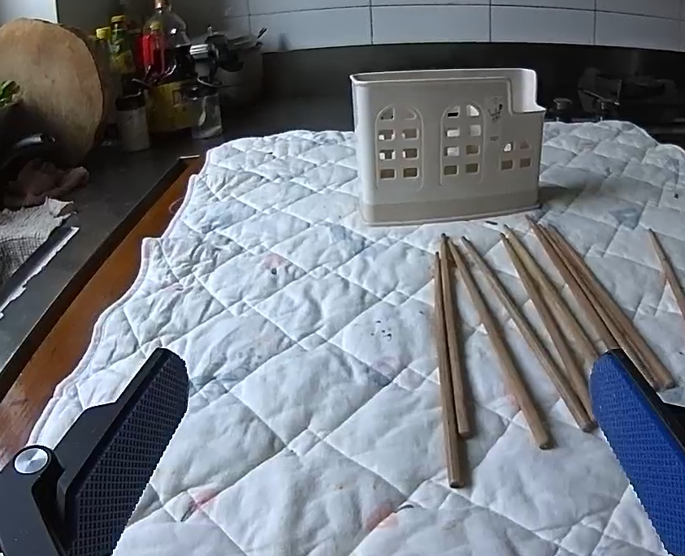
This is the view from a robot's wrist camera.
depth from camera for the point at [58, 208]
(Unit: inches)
25.4 inches.
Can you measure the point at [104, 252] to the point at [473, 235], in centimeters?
42.8 centimeters.
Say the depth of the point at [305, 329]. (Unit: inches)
14.4 inches.
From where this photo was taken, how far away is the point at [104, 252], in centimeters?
56.4 centimeters.
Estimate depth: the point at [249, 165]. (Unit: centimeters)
69.9 centimeters.
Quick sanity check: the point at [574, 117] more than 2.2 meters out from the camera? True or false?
False.
